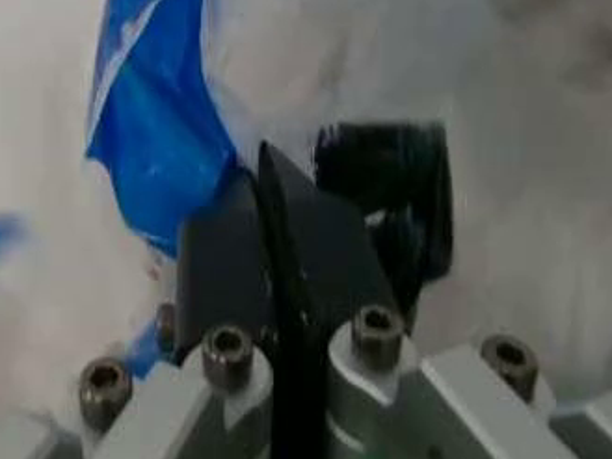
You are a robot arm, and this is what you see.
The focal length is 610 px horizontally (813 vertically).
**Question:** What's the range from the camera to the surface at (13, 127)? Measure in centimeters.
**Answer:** ~46 centimetres

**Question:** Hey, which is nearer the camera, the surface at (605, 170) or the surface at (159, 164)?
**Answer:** the surface at (159, 164)

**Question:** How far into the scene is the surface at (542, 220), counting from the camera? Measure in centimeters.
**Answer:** ~42 centimetres

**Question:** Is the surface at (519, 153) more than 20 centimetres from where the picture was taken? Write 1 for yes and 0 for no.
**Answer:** 1

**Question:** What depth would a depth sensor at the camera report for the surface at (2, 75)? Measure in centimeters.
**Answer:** ~44 centimetres

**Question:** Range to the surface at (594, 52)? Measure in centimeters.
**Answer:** ~37 centimetres

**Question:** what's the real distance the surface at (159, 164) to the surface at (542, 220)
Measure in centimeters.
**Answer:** ~35 centimetres

